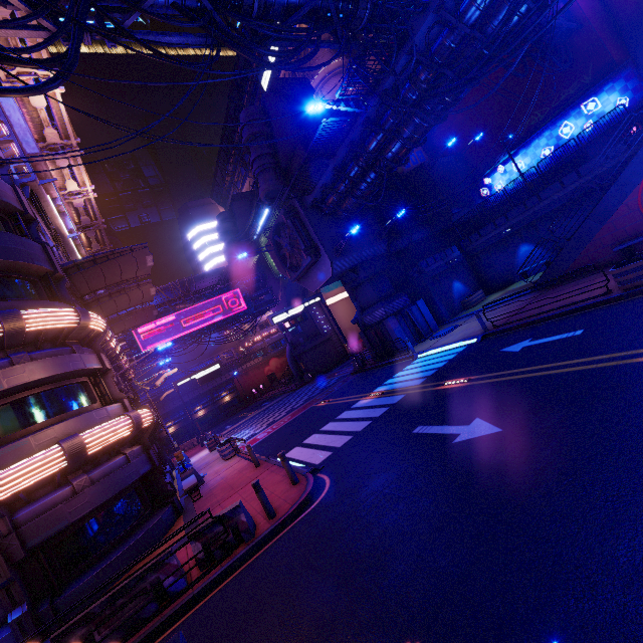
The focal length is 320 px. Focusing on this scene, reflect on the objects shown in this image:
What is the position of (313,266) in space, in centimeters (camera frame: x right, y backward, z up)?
(-55, -2359, 402)

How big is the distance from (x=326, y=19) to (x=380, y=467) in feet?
52.2

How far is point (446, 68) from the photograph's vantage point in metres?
12.7

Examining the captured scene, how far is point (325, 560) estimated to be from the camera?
623cm

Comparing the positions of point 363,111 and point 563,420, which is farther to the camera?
point 363,111

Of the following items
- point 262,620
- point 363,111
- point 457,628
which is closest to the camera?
point 457,628

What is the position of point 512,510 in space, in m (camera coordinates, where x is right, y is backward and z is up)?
(2.98, -5.00, -2.95)

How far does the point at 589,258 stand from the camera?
16.5 meters

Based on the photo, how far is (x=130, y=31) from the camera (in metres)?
9.37

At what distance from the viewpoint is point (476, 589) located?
4121 millimetres

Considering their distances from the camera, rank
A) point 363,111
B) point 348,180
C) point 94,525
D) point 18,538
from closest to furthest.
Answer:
1. point 18,538
2. point 94,525
3. point 363,111
4. point 348,180

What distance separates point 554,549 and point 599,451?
2072mm

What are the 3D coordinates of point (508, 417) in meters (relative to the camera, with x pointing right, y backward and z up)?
(4.47, -7.67, -2.29)

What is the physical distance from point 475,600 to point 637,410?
14.5 ft

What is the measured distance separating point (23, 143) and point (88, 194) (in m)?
12.7

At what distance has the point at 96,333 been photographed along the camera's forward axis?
14266mm

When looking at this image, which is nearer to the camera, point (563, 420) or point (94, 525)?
point (563, 420)

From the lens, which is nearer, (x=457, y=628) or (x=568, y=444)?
(x=457, y=628)

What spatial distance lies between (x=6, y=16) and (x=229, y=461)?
24.5 meters

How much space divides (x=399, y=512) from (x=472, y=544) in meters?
1.82

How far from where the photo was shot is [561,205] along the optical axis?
71.5 ft

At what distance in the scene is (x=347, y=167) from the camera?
19.8m

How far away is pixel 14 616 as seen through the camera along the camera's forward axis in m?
8.64
